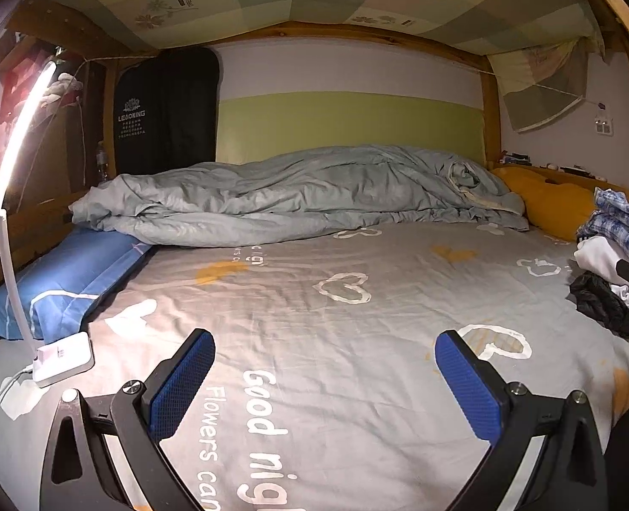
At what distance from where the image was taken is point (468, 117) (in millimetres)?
1166

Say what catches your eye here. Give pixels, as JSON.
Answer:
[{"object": "white lamp", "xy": [64, 357]}]

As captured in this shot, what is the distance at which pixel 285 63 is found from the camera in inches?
37.70

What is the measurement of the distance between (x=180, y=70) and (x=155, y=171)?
0.473 metres

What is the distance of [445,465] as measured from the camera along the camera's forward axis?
0.519ft

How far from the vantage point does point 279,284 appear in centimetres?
53.5

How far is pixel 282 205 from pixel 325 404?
0.646 metres

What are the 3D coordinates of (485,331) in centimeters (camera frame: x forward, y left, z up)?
(33.2, -26.6, -11.9)

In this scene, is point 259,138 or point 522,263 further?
point 259,138

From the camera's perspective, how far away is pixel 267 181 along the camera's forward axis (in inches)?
36.34

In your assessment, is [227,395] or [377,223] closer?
[227,395]

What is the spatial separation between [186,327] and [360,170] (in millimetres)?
818

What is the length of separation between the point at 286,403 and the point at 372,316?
21.6cm

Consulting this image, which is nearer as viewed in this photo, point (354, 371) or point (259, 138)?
point (354, 371)

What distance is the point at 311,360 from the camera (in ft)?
1.051

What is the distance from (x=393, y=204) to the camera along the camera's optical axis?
2.988 ft

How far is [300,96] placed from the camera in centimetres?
102.7

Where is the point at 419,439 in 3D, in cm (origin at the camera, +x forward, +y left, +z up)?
(19.4, -10.1, -18.0)
